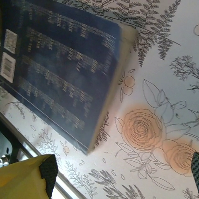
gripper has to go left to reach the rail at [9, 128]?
Yep.
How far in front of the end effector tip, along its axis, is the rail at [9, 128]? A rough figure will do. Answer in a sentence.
The forward offset of the rail at [9, 128] from the gripper's fingertips along the approach axis is 14cm.
